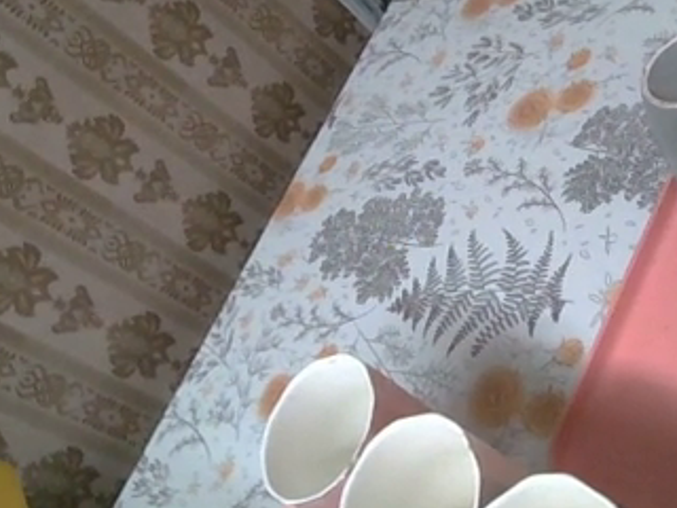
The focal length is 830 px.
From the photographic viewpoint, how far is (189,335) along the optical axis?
876mm

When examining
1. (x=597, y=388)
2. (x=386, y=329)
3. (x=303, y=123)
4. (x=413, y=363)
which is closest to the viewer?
(x=597, y=388)

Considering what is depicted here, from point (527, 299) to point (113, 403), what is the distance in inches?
18.22

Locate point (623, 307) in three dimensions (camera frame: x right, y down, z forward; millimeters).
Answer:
(168, 32, 478)

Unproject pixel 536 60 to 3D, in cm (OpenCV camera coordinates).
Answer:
(16.3, -15.9, 66.0)

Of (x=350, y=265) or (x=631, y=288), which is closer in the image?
(x=631, y=288)

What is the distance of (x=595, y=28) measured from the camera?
0.627 m

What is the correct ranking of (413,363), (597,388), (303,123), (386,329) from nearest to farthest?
(597,388)
(413,363)
(386,329)
(303,123)

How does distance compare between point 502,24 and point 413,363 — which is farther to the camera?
point 502,24

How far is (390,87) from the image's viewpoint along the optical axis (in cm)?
79.7

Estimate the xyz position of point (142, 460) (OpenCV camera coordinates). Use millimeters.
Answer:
(-171, 181, 769)

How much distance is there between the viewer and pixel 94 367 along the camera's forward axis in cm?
82.1

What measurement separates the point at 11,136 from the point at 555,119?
473 mm

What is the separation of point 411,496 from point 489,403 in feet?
0.393

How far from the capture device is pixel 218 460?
691mm

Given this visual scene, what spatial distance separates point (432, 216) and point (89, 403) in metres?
0.389

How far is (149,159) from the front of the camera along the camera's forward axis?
83.0cm

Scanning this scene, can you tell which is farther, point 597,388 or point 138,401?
point 138,401

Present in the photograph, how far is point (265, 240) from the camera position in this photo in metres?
0.817

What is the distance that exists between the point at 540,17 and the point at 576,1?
36 millimetres

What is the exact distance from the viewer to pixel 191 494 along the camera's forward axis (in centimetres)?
69.3

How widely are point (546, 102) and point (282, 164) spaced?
37.0 centimetres

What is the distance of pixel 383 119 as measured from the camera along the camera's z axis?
77.7 cm
